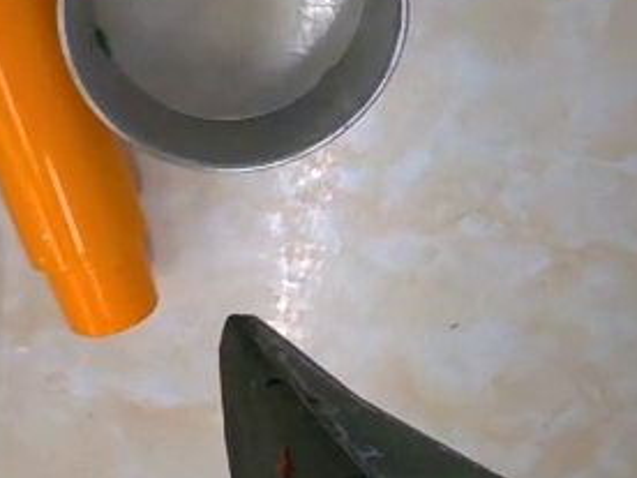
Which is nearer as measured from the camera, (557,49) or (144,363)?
(557,49)

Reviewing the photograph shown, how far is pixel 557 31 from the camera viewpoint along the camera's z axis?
25.0cm

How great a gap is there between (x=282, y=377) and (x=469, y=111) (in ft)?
0.502

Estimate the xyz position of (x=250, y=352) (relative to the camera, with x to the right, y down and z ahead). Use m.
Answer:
(-0.009, 0.014, 0.127)

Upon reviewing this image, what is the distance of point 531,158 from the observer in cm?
26.2

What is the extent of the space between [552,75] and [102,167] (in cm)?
10.9

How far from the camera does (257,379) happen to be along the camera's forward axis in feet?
0.395

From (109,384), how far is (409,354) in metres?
0.082

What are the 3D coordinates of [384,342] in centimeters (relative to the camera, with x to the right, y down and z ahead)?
(1.6, 2.8, 28.0)

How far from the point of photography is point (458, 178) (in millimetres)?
262

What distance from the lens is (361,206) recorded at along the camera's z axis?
0.863 feet

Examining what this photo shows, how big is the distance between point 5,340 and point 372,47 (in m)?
0.128

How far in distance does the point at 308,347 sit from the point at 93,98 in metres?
0.099

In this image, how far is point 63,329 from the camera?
27.0 centimetres

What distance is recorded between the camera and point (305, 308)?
27.3 cm

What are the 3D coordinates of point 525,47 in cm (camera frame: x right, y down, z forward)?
(4.7, -4.5, 25.1)

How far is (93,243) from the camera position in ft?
0.758

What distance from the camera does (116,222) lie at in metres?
0.233

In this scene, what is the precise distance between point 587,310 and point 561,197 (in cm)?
3.3
